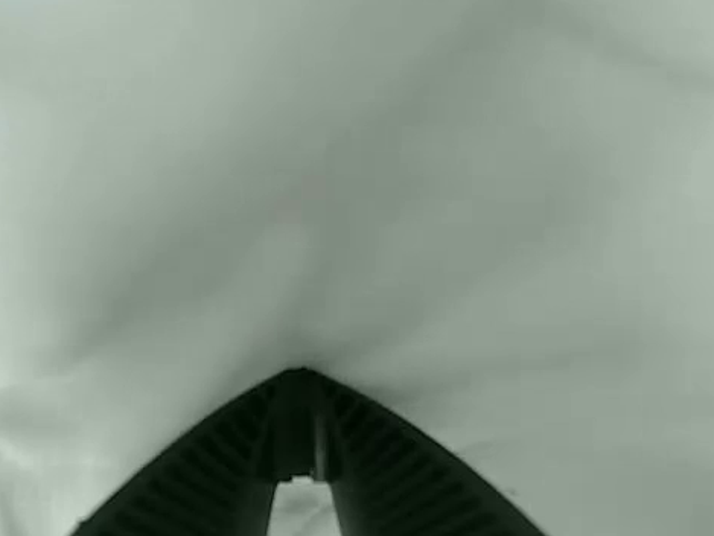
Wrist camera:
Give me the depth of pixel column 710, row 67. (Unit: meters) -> 0.106 m
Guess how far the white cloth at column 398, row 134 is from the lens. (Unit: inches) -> 4.3 in
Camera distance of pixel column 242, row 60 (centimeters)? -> 10.5 cm
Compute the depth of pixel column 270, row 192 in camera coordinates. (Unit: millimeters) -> 112 mm
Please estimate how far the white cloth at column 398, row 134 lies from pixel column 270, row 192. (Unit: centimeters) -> 2.3 cm
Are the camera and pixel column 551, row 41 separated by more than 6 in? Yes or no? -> No
